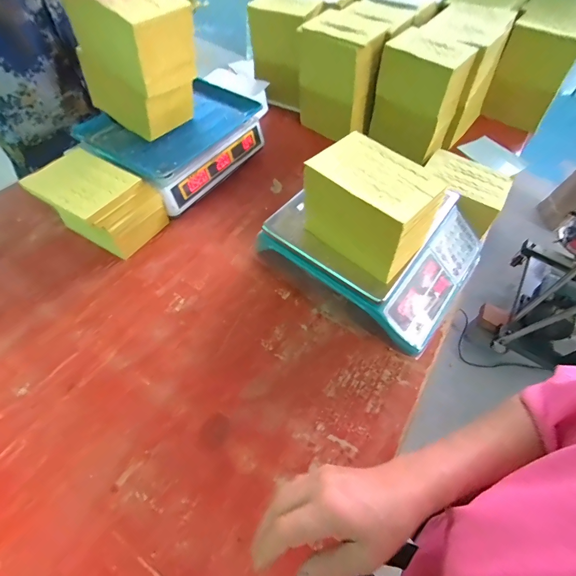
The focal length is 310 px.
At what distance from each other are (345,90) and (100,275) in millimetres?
652

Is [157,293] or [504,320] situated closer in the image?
[157,293]

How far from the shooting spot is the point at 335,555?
0.838ft

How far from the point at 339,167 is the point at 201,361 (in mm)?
346

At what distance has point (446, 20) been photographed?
0.747 metres

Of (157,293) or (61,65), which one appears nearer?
(157,293)

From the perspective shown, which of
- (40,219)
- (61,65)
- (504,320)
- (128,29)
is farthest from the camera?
(504,320)

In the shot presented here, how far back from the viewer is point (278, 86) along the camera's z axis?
829 mm

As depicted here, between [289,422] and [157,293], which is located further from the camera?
[157,293]

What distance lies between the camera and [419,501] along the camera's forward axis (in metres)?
0.274

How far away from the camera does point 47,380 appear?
0.454m

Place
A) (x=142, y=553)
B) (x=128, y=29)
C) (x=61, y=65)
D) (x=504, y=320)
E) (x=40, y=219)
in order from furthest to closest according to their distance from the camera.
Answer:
(x=504, y=320) → (x=61, y=65) → (x=40, y=219) → (x=128, y=29) → (x=142, y=553)

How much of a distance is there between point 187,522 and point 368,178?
1.589 feet

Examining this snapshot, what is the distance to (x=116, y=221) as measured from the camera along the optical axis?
0.521m

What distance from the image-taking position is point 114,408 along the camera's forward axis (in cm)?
43.8

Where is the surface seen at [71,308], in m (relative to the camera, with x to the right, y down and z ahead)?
(-0.357, 0.035, 0.516)

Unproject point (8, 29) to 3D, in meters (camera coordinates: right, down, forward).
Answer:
(-0.550, -0.508, 0.616)

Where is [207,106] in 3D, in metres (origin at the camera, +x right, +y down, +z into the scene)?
(-0.177, -0.400, 0.689)

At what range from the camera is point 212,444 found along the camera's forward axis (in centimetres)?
42.7

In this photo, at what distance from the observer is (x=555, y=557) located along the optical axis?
18.8cm

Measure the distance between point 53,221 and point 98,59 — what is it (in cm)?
30.3

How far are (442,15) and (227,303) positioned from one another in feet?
2.820

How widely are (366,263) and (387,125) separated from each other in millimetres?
469
